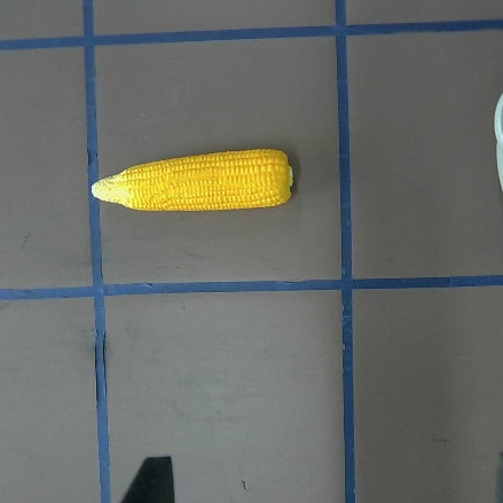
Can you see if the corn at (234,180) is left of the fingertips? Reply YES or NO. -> YES
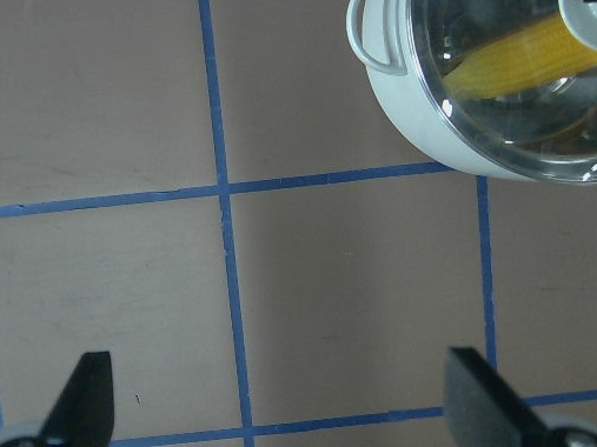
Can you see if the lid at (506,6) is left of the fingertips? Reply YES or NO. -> NO
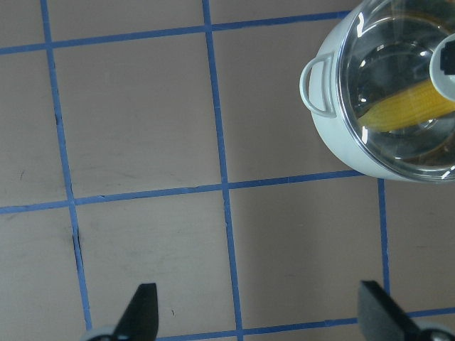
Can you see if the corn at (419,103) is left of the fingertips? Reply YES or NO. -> NO
